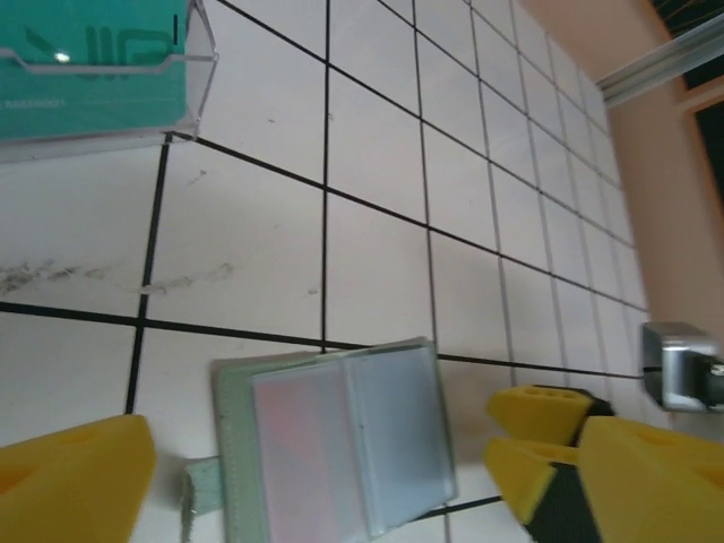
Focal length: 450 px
1. Determine whether point (544, 482) or point (236, 41) is closer to the camera.
Point (544, 482).
2. Using depth, how far is point (289, 162) from point (236, 41)?
Roughly 3.1 in.
3. What depth does the camera see point (623, 276) at?
Roughly 24.6 in.
4. Would you say point (155, 218) is behind point (653, 218), depth-wise, from the camera's view? Yes or no?
No.
